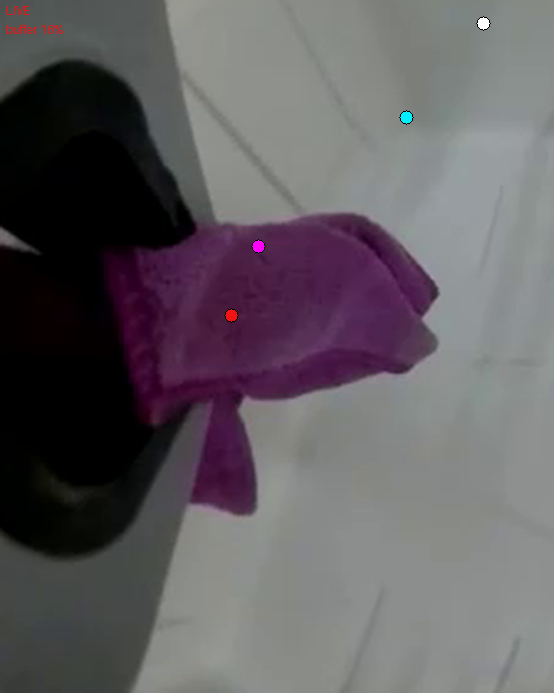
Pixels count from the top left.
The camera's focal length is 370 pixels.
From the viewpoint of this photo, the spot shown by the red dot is 7.2 centimeters away.
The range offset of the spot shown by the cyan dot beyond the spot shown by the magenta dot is 13.2 centimeters.
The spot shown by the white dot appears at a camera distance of 12.8 centimeters.
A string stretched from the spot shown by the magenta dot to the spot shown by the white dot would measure 17.9 centimeters.
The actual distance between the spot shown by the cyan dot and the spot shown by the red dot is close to 21.5 centimeters.
